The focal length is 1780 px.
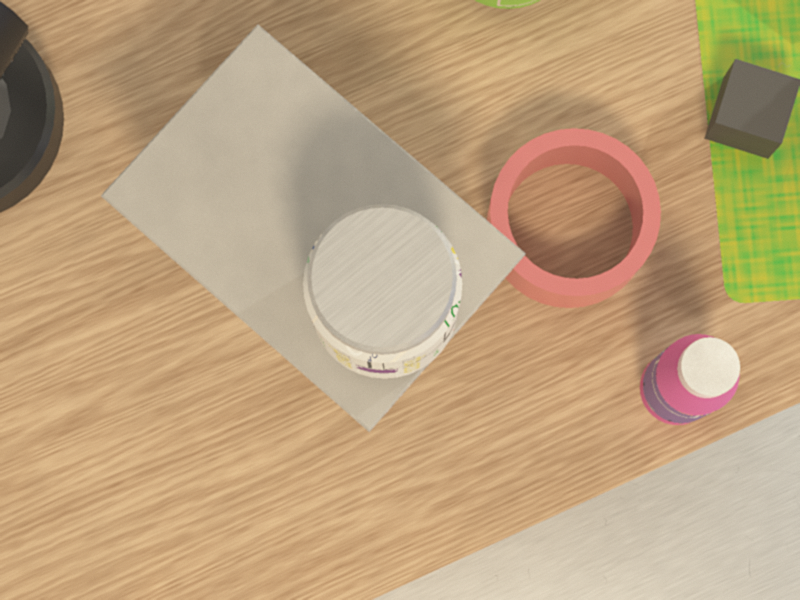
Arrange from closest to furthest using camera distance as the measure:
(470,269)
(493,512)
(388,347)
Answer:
(388,347)
(470,269)
(493,512)

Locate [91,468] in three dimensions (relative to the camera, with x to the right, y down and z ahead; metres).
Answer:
(-0.177, 0.097, 1.024)

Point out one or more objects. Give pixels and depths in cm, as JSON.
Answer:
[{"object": "bottle", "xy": [690, 379], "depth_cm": 91.2}, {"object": "cube", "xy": [752, 109], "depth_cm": 101.2}]

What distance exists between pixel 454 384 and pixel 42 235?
257 mm

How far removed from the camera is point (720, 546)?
1763mm

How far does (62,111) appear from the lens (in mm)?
1046

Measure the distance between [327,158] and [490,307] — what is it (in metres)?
0.182

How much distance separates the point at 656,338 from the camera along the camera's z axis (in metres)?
1.033

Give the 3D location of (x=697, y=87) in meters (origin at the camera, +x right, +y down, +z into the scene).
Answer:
(0.176, -0.126, 1.055)

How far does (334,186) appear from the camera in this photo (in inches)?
35.21

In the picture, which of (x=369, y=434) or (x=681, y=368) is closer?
(x=681, y=368)

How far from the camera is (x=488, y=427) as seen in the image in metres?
1.026

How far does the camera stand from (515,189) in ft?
3.426

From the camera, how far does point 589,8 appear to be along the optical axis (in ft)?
3.484

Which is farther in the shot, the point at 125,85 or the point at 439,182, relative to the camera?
the point at 125,85

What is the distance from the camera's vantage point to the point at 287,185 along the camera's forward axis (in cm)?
89.5

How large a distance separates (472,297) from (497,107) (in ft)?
0.667
